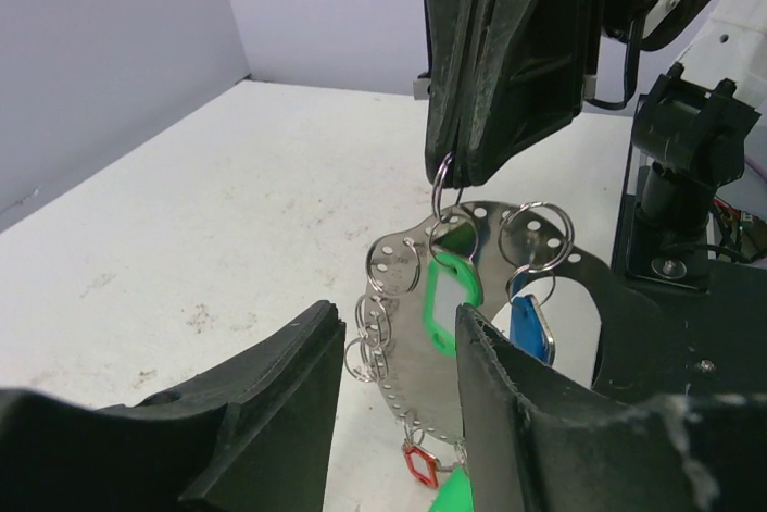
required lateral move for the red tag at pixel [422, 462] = right
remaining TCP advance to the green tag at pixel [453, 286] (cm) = 1.5
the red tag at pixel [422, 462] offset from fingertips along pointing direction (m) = 0.014
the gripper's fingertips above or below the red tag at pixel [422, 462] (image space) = above
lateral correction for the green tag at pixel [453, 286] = right
